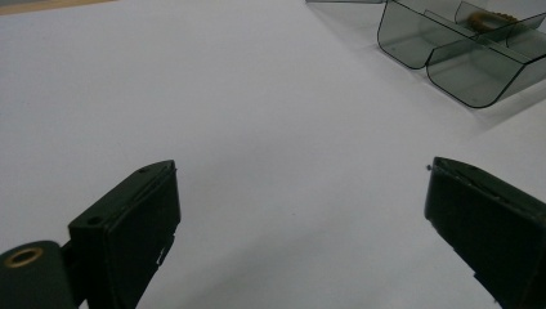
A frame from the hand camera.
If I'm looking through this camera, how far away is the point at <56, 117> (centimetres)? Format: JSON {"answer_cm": 19.3}
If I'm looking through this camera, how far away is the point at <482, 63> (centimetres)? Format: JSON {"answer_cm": 19.9}
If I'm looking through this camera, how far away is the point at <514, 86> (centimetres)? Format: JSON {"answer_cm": 20.3}
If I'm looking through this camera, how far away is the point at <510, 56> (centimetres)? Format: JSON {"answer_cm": 18.4}
